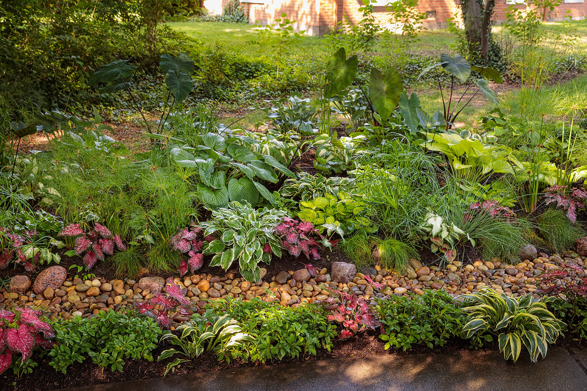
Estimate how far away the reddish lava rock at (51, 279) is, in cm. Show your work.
Edges: (33, 284), (66, 273)
Real size ≈ 22.3 cm
Size in the image = sqrt((66 - 33)^2 + (284 - 273)^2) = 35 px
Focal length ≈ 410 px
Distance from the camera = focal length * real size / size in the image = 410 * 22.3 / 35 = 261.2 cm
